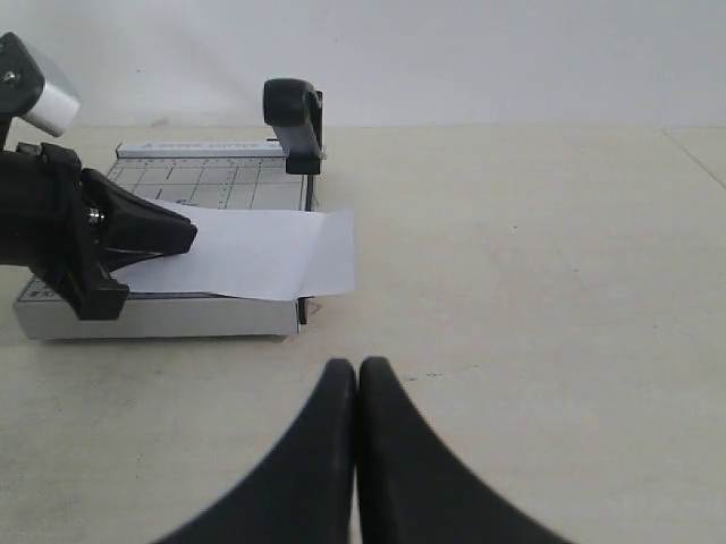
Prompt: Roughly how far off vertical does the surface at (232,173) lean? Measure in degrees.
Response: 89

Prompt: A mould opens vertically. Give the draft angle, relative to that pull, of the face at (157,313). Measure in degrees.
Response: 3

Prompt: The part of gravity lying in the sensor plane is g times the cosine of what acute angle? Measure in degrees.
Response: 39

